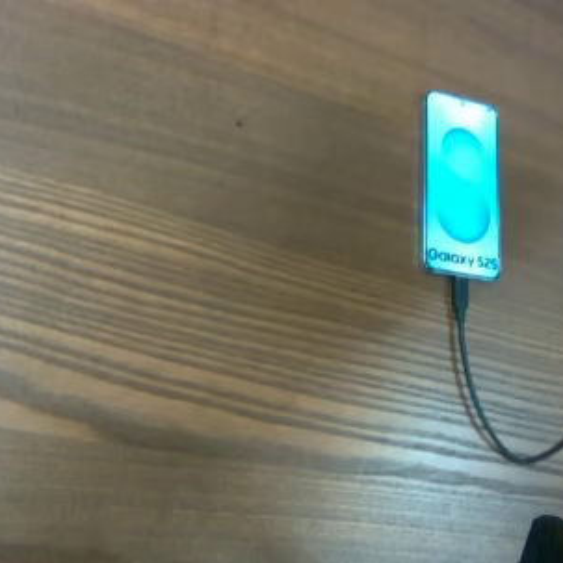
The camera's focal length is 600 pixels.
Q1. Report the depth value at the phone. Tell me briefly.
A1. The depth is 47.1 cm.

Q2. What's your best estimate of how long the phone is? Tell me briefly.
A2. Estimated 14.4 cm.

